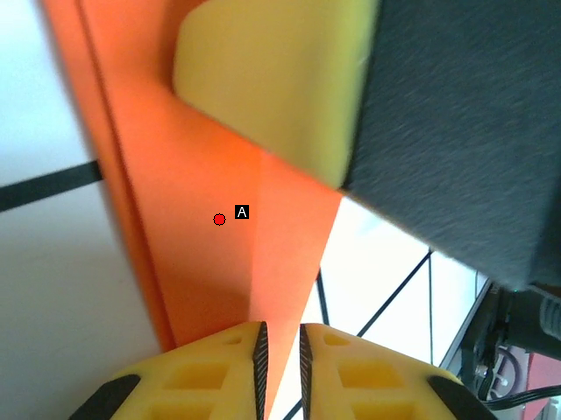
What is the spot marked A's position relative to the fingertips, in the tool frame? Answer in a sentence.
You'd move 2 centimetres to the left, 3 centimetres up and 1 centimetre forward.

